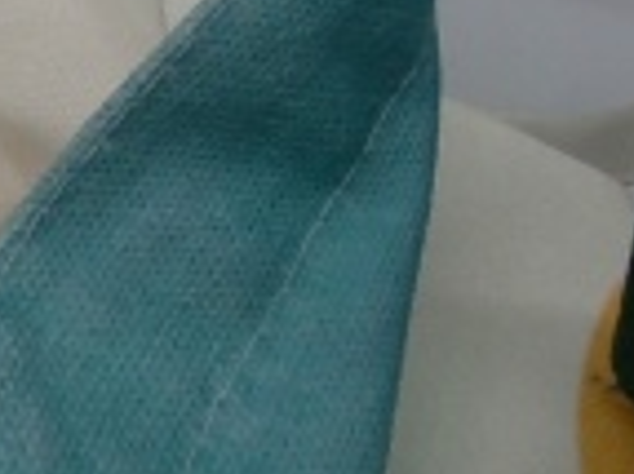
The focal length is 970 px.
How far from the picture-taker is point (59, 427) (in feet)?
0.263

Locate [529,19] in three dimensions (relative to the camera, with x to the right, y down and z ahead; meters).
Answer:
(0.045, -0.047, 0.219)

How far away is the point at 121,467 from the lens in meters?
0.082

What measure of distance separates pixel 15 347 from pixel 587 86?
0.161m

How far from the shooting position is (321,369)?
0.081 metres

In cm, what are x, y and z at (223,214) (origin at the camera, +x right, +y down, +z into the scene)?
(-0.8, -0.2, 8.6)

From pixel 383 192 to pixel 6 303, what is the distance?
0.117ft

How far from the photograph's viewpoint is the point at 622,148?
0.189 m

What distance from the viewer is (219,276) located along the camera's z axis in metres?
0.080

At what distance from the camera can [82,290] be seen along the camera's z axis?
8.4 cm

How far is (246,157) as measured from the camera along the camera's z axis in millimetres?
92

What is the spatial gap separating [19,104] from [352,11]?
56mm

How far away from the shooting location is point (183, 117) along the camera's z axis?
87mm

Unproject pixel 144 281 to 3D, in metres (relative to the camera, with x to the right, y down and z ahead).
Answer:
(-0.015, 0.004, 0.084)

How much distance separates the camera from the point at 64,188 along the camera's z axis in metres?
0.083
